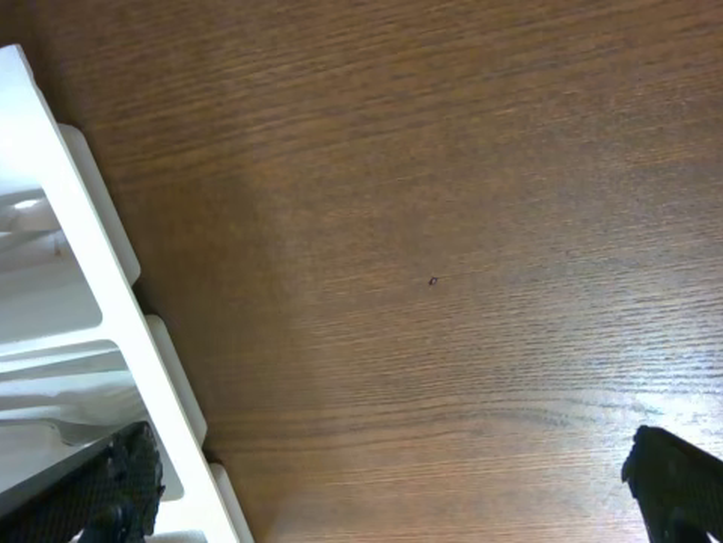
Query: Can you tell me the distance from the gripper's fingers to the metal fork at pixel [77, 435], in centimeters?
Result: 29.0
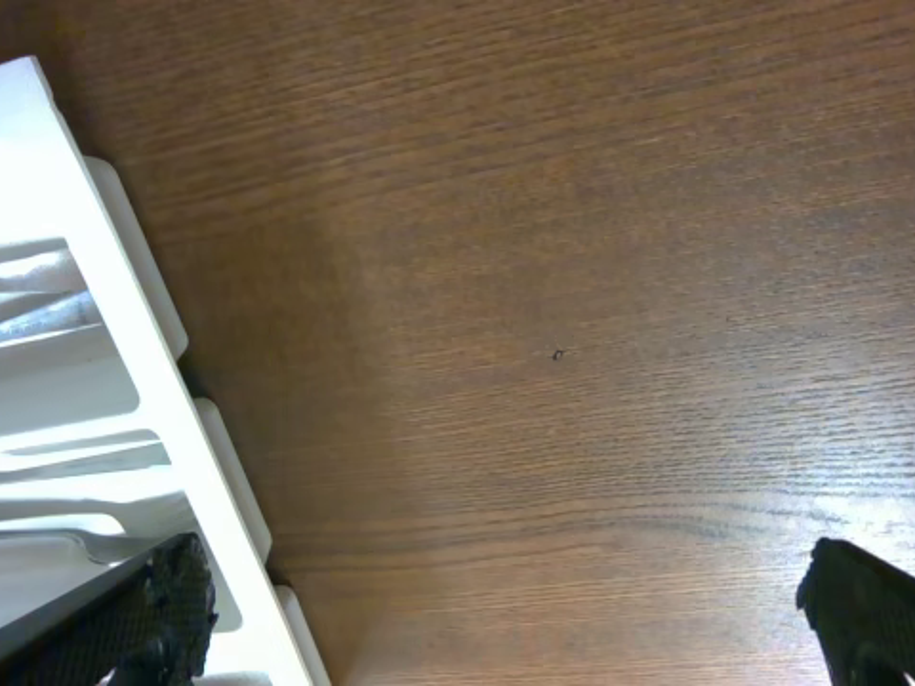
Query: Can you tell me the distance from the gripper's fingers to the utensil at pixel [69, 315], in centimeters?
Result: 25.2
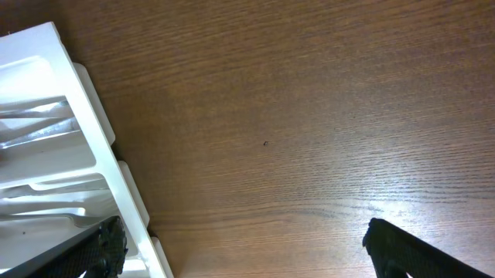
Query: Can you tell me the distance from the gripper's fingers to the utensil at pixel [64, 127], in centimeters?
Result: 25.5
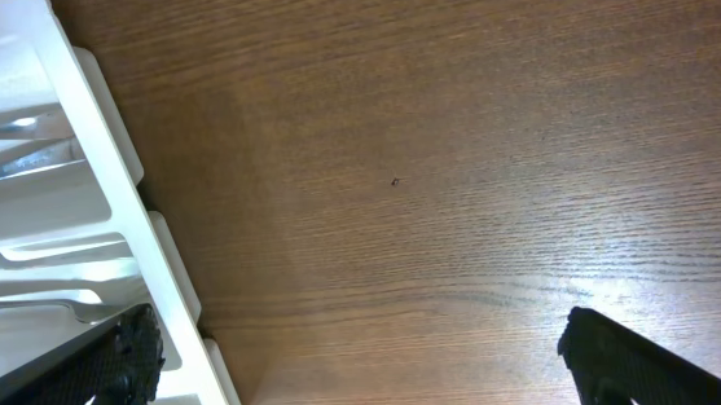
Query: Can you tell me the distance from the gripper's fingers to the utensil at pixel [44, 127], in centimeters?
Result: 26.1
